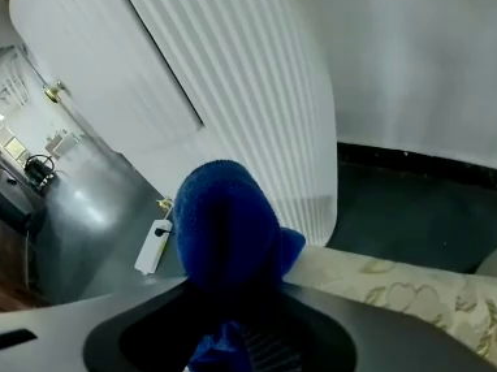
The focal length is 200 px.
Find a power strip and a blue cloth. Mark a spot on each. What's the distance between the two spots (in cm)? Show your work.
Power strip: at (150, 246), depth ≈ 76.7 cm
Blue cloth: at (225, 221), depth ≈ 9.4 cm
Difference in the image plane ≈ 39.1 cm
Depth difference = 76.7 − 9.4 = 67.3 cm
Total distance = √(difference in the image plane² + depth difference²) = √(39.1² + 67.3²) = 77.8 cm
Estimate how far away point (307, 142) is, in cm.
24.4
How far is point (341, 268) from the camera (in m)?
0.12
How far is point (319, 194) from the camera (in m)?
0.33
